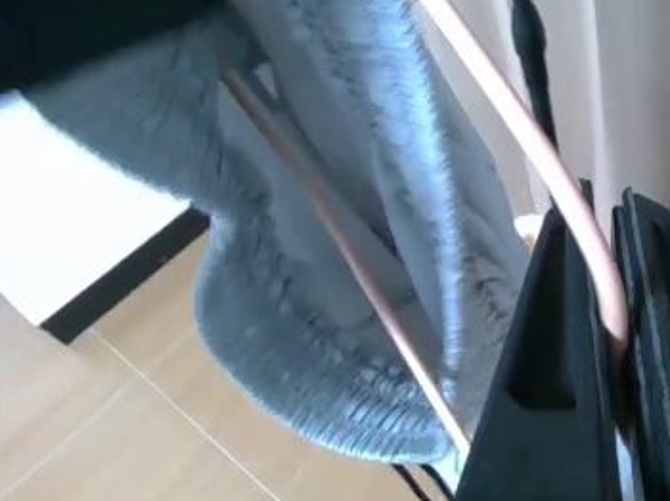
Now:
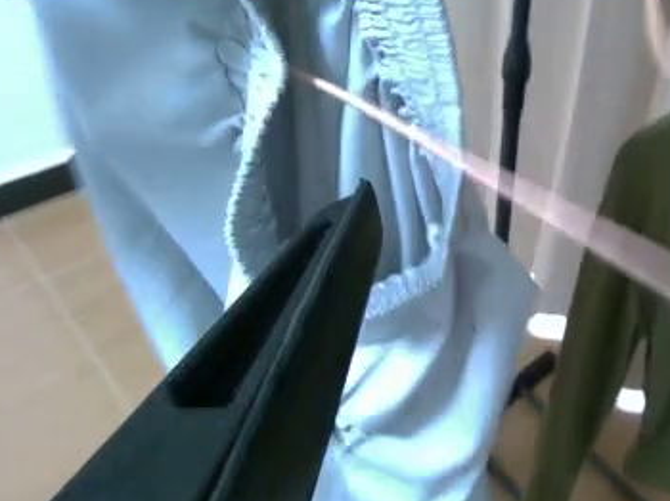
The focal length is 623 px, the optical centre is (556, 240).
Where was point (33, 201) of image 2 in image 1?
[110, 303]
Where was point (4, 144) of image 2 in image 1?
[68, 257]
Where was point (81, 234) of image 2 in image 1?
[161, 322]
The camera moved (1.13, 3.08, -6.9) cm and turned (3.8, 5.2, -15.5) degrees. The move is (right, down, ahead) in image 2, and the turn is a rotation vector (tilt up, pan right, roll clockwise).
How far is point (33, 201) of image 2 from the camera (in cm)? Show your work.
Match in image 1: (110, 303)
Lens distortion: too large to triangulate
Depth by eye ≈ 158.2 cm
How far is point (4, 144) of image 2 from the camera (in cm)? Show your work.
Match in image 1: (68, 257)
Lens distortion: too large to triangulate
Depth by eye ≈ 154.7 cm
